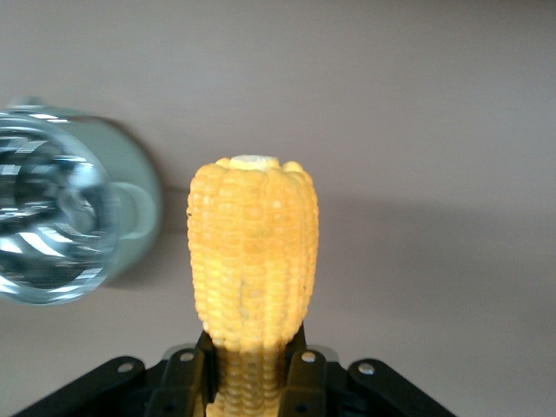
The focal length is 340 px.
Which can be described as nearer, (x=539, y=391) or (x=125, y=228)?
(x=125, y=228)

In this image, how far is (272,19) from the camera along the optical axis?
1.492ft

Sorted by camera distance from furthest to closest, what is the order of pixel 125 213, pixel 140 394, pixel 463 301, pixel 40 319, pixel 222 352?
pixel 40 319 → pixel 463 301 → pixel 125 213 → pixel 222 352 → pixel 140 394

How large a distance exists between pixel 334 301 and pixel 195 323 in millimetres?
237

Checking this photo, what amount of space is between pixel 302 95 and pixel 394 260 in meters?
0.281

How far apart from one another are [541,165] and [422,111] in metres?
0.185

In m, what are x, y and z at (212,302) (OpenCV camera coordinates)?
(-0.024, 0.033, 0.119)

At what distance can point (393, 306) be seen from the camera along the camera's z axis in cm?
53.1

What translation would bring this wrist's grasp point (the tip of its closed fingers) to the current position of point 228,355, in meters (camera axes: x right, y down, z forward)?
(-0.008, -0.005, -0.039)

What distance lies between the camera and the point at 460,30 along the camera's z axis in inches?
17.29

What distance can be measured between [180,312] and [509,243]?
0.528 m

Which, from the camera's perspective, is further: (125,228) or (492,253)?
(492,253)

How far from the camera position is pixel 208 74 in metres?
0.478

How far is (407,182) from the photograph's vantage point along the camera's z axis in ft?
1.600

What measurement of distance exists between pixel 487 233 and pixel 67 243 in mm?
592

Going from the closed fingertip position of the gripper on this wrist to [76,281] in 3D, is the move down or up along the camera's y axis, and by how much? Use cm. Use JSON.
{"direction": "down", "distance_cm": 3.2}

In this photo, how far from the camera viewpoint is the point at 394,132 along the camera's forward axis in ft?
1.557

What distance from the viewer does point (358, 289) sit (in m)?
0.530

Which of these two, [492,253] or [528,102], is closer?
[528,102]

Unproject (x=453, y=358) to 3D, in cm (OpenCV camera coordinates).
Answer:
(28.1, 24.2, 54.3)

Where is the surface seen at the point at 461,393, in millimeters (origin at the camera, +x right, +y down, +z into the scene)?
(303, 307, 556)

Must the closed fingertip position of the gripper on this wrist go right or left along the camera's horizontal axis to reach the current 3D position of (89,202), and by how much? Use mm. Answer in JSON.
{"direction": "left", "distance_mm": 231}

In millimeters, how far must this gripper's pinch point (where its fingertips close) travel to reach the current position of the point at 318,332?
419

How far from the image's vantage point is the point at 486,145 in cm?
46.8

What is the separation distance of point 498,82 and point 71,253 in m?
0.615

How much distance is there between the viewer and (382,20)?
0.444m

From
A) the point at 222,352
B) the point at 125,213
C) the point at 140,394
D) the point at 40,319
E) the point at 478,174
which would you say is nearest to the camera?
the point at 140,394
